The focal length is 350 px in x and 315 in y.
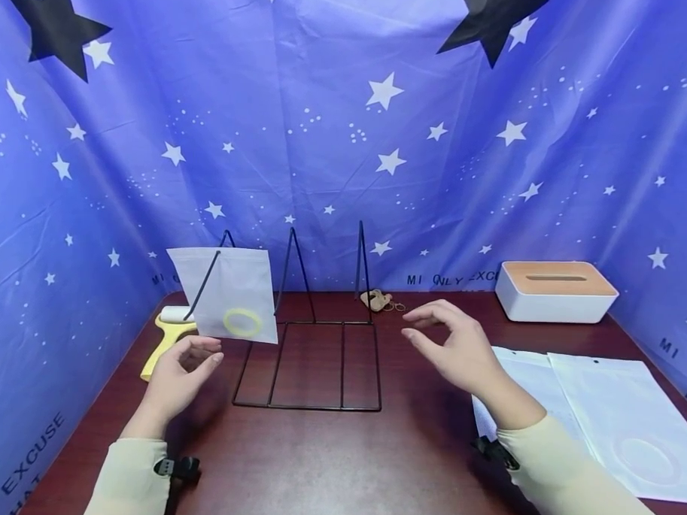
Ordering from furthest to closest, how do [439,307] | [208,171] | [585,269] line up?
[585,269], [208,171], [439,307]

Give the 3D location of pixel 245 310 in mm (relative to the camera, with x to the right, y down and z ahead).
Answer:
(-180, 107, 626)

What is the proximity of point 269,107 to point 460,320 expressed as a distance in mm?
443

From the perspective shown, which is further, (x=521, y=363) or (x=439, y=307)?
(x=521, y=363)

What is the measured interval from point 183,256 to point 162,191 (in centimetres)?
21.4

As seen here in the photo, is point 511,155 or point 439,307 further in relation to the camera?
point 511,155

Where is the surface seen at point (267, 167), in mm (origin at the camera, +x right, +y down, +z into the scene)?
(-135, -176, 604)

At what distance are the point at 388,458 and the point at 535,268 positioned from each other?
0.51 metres

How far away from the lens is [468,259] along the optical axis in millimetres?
783

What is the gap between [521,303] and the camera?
2.360 ft

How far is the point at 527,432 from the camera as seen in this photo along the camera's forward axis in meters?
0.41

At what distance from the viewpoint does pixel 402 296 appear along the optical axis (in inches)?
39.12

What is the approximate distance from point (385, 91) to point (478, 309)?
21.71 inches

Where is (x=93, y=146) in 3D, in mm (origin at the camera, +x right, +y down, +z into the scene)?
(-448, -221, 588)

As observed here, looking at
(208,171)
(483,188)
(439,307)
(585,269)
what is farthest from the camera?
(585,269)

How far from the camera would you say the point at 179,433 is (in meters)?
0.55

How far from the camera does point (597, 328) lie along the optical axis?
0.75 m

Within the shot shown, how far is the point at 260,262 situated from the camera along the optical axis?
0.55m

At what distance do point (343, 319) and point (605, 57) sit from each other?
0.65m

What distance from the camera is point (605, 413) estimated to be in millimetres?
581

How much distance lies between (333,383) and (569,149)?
24.13 inches

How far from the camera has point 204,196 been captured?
0.67 meters

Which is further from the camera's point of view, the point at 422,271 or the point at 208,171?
the point at 422,271
